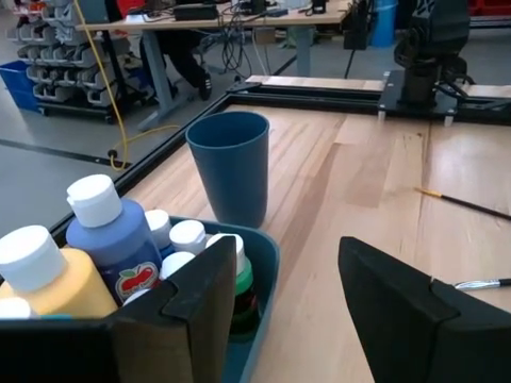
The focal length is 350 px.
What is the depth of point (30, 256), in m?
0.162
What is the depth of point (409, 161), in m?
0.495
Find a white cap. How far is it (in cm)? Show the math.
Pixel: (29, 262)
Opposite edges: (11, 233), (43, 287)
Apparent size = √((43 - 11)² + (287 - 233)²) = 63 px
True size ≈ 3.2 cm
Depth = focal length · true size / apparent size = 350 · 3.2 / 63 = 17.8 cm
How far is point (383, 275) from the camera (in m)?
0.076
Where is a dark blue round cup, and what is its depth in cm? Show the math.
Pixel: (228, 136)
Opposite edges: (198, 168), (268, 170)
Apparent size = √((268 - 198)² + (170 - 168)²) = 70 px
True size ≈ 7.1 cm
Depth = focal length · true size / apparent size = 350 · 7.1 / 70 = 35.5 cm
